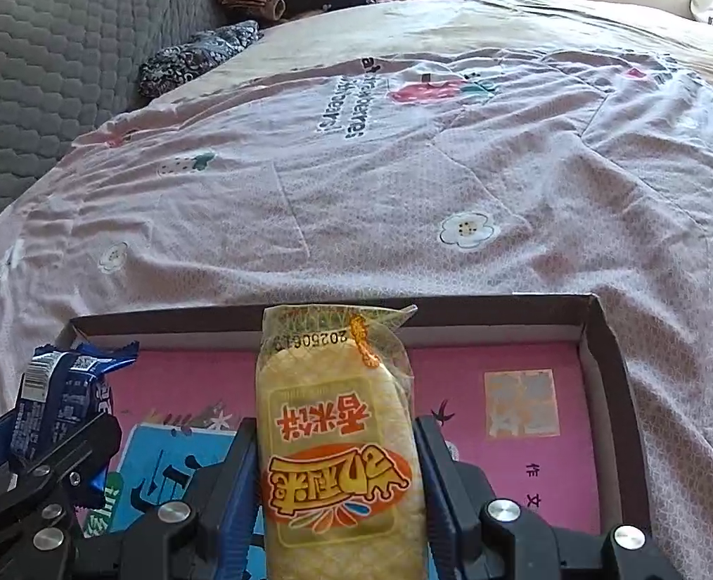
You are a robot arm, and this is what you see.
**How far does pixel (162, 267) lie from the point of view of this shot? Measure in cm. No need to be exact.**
28 centimeters.

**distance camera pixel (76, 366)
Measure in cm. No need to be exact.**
15 centimeters.

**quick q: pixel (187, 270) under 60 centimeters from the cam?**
Yes.

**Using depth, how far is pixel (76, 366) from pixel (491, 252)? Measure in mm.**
214 millimeters.

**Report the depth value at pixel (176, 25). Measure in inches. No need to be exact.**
40 inches.

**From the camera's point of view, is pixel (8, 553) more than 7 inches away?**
No.

